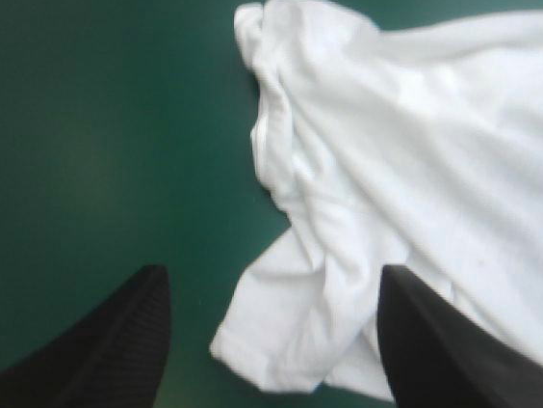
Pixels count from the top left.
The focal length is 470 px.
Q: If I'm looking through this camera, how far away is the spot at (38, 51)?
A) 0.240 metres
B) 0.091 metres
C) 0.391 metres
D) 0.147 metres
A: C
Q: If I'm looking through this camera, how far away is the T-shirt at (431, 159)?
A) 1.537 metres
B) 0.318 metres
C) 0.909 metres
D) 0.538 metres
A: B
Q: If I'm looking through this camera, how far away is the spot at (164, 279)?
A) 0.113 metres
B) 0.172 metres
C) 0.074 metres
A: A
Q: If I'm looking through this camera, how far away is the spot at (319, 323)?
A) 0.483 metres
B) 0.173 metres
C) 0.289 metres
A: C
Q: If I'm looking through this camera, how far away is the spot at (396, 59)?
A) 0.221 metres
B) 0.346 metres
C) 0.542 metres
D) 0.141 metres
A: B
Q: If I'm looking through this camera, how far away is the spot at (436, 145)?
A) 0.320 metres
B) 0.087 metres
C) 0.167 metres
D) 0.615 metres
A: A
